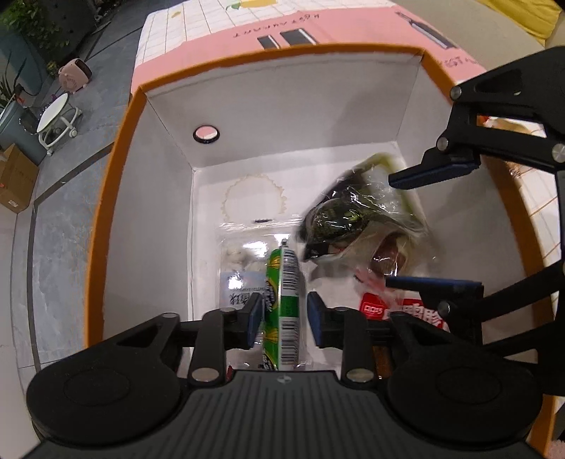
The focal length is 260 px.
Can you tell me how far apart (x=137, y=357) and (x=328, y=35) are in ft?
1.536

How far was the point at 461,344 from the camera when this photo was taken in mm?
63

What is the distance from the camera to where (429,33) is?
0.328m

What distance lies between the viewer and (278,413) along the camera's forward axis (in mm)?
45

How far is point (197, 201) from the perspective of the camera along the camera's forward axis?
0.236 meters

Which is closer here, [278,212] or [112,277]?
[112,277]

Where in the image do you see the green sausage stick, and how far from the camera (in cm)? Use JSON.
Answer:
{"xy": [284, 311], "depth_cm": 14.6}

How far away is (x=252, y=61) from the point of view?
0.148m

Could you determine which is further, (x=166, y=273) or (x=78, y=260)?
(x=78, y=260)

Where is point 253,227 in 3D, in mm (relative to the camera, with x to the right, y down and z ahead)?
(-25, -8, 222)

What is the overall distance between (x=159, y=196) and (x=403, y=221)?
0.173 meters

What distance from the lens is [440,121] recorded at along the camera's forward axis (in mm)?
148

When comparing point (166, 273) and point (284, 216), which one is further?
point (284, 216)

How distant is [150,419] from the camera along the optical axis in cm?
3.9

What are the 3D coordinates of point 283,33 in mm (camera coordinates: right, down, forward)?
(-1, -342, 347)

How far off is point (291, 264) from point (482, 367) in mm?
126

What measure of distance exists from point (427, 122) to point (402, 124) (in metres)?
0.047

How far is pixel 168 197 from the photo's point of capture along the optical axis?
19.0 centimetres
